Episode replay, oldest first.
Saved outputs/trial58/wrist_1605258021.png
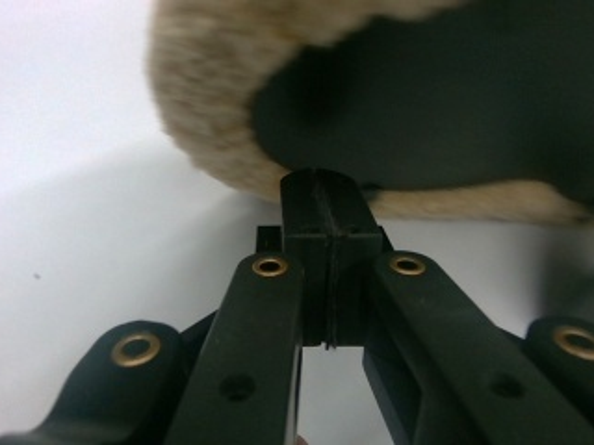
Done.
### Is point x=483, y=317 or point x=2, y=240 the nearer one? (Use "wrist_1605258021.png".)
point x=483, y=317

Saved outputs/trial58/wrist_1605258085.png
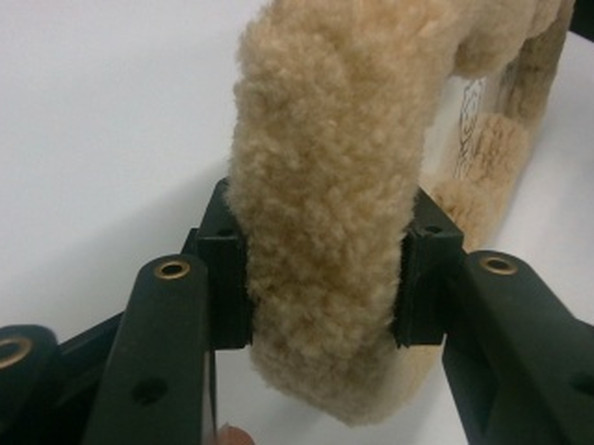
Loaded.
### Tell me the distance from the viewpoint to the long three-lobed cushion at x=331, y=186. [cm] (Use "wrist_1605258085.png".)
7.9

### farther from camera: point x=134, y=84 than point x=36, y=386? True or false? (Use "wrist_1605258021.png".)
true

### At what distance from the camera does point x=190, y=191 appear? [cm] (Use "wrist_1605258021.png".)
14.7

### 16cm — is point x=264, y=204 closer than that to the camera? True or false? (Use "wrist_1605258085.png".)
true

